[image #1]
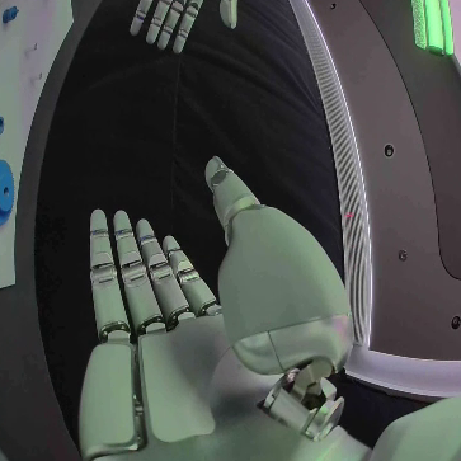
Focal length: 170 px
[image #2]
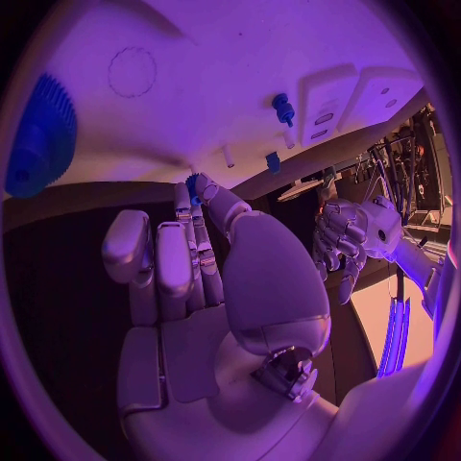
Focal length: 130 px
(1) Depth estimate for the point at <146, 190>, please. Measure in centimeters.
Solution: 15.8 cm
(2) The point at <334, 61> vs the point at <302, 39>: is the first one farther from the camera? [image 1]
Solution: no
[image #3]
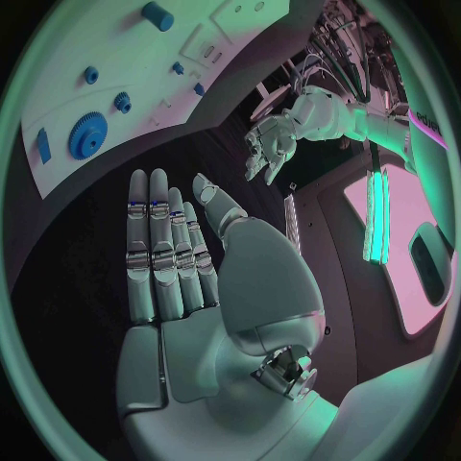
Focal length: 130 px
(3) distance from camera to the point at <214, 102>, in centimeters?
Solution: 38.6 cm
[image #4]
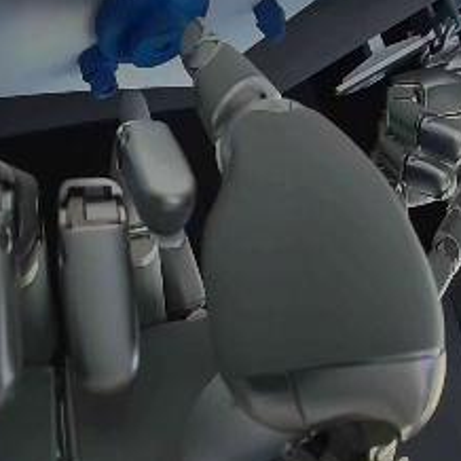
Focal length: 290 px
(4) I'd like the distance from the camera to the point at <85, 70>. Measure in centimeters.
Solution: 13.3 cm
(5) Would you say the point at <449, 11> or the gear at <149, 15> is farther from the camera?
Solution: the point at <449, 11>
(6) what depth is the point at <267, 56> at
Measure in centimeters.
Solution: 31.1 cm
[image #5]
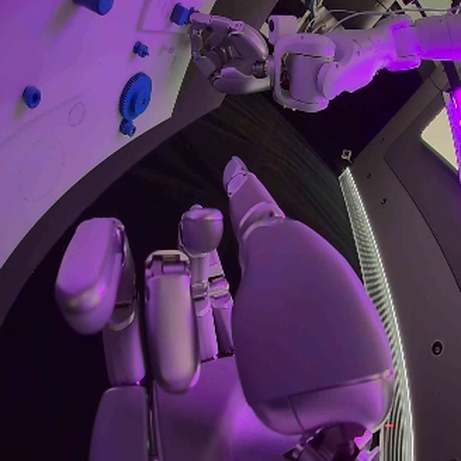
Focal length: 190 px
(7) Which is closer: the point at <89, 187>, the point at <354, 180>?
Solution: the point at <89, 187>
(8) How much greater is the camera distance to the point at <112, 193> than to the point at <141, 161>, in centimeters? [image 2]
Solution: 2.6 cm
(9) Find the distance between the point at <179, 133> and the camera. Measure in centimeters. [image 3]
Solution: 39.8 cm
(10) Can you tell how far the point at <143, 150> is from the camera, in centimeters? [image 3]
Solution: 28.6 cm
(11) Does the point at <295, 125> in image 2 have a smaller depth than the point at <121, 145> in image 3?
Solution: yes
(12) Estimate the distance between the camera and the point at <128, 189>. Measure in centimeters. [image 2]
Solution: 13.3 cm
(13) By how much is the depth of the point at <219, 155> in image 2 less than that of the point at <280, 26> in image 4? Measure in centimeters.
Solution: 3.3 cm
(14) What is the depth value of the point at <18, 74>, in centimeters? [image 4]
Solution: 11.4 cm
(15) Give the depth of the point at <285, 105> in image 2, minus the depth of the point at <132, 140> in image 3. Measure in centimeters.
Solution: -14.2 cm
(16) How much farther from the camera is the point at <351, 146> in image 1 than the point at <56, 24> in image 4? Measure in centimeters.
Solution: 96.6 cm
